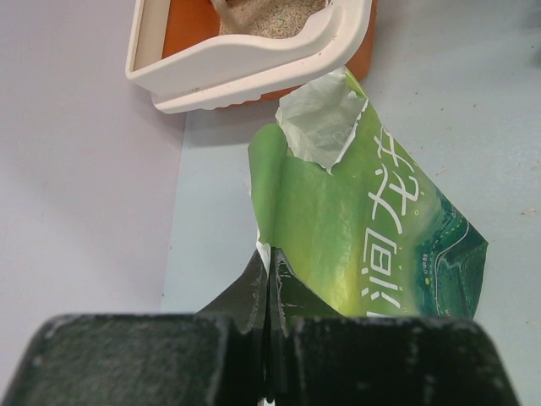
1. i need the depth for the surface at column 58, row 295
50.9 centimeters.
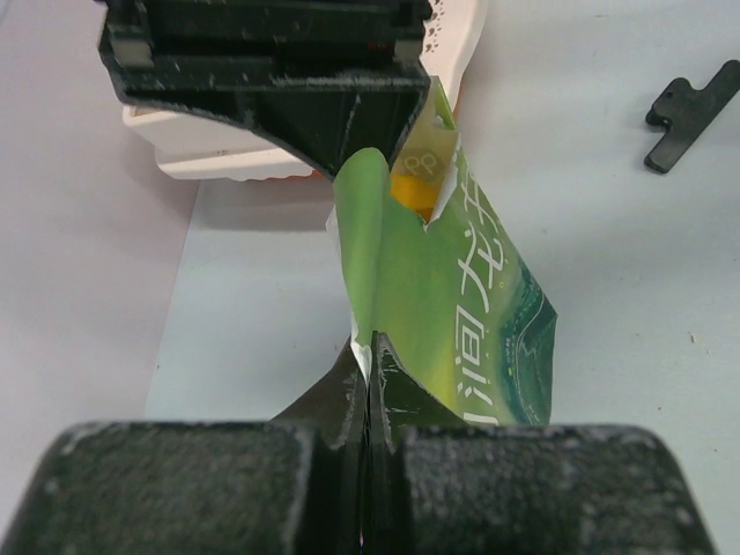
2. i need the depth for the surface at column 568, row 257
39.3 centimeters.
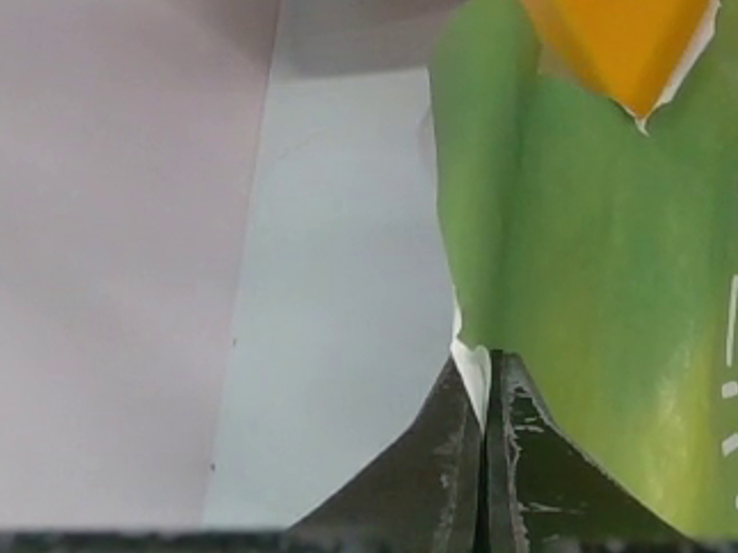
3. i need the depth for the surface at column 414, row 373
55.0 centimeters.
